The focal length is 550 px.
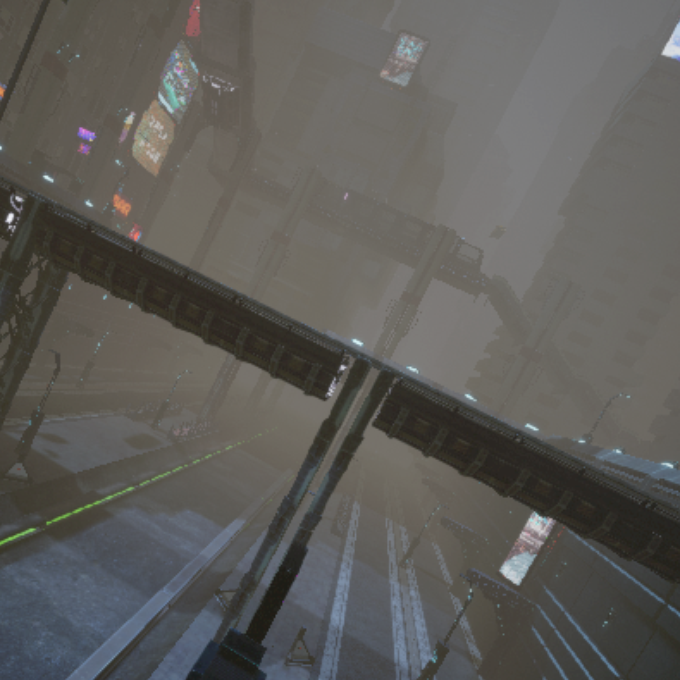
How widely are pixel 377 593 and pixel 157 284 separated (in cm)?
2429

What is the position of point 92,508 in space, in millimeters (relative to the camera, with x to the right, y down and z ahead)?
(-12924, 8802, 26412)

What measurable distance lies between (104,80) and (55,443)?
3872 cm

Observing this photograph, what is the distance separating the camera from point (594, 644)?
23.1 meters

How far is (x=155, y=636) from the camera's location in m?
19.3

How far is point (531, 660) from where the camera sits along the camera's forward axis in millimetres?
26556

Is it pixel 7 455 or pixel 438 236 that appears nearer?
pixel 7 455

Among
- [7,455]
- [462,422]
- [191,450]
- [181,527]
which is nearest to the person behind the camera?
[462,422]

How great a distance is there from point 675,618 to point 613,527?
5.75 metres

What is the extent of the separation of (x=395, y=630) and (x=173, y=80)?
205ft

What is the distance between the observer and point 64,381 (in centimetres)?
4369

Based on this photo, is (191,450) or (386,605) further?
(191,450)

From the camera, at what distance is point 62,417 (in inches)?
1371

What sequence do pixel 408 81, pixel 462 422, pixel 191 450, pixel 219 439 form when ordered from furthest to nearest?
pixel 408 81, pixel 219 439, pixel 191 450, pixel 462 422

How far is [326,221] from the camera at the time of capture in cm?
6823

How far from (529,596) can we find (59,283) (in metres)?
28.7

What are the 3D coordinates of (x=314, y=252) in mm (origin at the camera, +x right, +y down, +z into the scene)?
(-4144, -11916, 79476)

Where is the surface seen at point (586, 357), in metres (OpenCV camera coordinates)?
(30.54, 2.76, 75.23)

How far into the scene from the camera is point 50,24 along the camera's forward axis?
4659cm

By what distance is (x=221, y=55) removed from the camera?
54758 mm

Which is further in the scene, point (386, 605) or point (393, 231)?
point (393, 231)

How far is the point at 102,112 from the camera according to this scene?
5516 centimetres

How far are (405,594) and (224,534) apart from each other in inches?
519
